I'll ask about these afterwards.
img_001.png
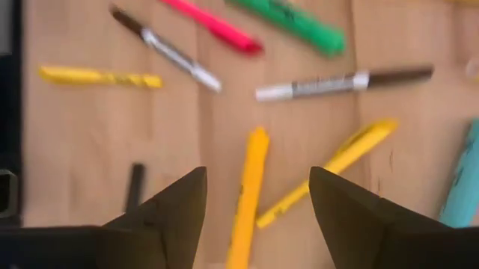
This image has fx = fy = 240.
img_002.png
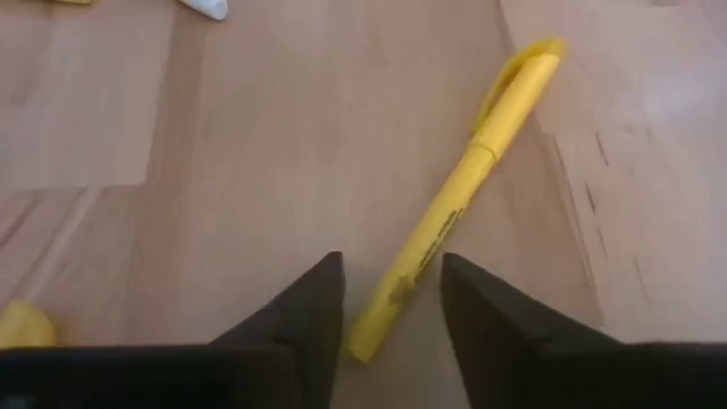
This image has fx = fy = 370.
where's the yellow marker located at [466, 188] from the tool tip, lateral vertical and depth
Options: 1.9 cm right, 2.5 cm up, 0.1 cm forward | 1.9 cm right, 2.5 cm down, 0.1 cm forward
1.9 cm right, 2.5 cm up, 0.1 cm forward
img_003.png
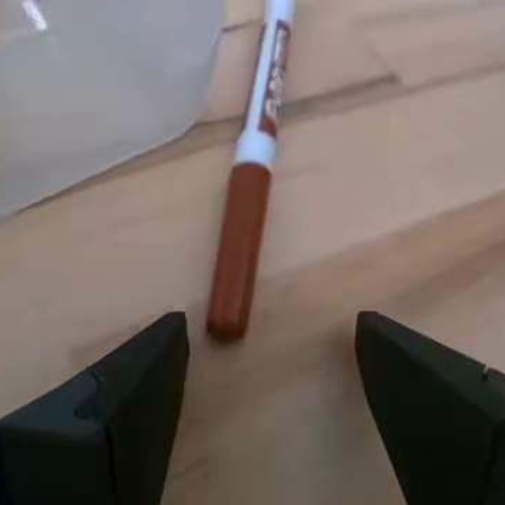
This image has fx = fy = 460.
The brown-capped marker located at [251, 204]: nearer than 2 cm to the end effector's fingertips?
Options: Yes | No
No
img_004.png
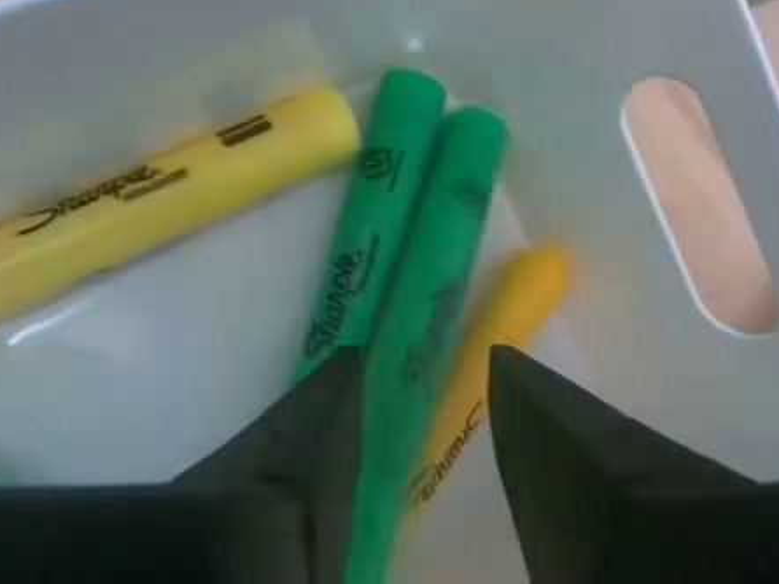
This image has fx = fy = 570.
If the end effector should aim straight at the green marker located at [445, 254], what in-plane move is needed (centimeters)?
0.8 cm right, 0.9 cm up
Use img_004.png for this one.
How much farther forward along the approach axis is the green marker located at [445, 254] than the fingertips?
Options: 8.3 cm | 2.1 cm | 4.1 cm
4.1 cm
